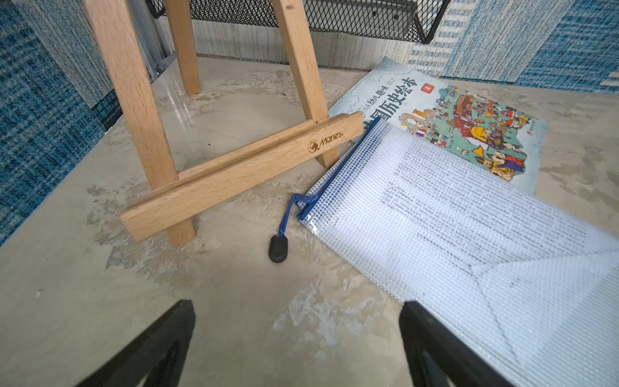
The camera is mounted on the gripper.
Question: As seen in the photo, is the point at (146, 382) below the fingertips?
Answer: Yes.

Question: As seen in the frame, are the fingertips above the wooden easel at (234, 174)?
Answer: No.

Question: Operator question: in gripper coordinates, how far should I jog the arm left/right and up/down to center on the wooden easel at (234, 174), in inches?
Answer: Move 1.7 in left and 1.2 in up.

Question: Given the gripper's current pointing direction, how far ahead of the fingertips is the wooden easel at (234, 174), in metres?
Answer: 0.070 m.

